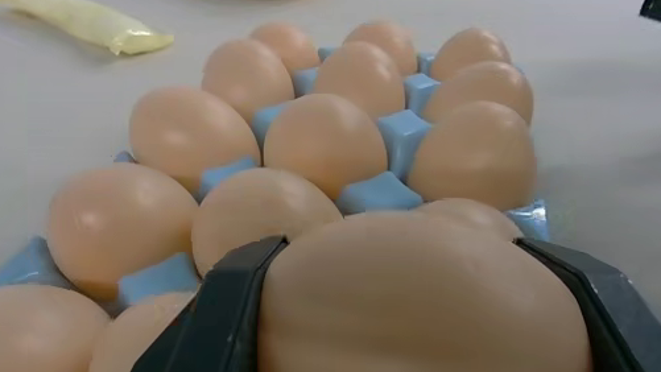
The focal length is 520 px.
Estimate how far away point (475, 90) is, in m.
0.213
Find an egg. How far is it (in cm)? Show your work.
Pixel: (425, 358)
Edge pixels: (259, 359), (590, 359)
Span in the image = 590 - 259 = 331 px
Physical span ≈ 4.4 cm
Distance from the camera = focal length · physical span / span in the image = 520 · 4.4 / 331 = 6.9 cm
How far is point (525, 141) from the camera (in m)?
0.175
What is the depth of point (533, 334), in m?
0.065
